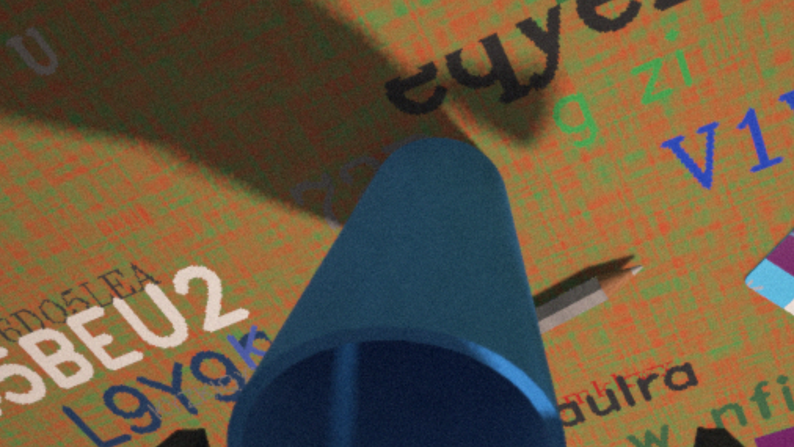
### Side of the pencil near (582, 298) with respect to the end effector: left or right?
Right, that's it.

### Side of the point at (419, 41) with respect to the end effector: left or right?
Left, that's it.

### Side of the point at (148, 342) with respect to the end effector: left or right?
Left, that's it.

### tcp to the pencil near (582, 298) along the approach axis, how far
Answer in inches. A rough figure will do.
That'd be 4 in.

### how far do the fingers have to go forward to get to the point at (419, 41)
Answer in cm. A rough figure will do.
Around 10 cm to go.

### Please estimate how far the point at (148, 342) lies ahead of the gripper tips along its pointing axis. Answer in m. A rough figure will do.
0.10 m ahead.

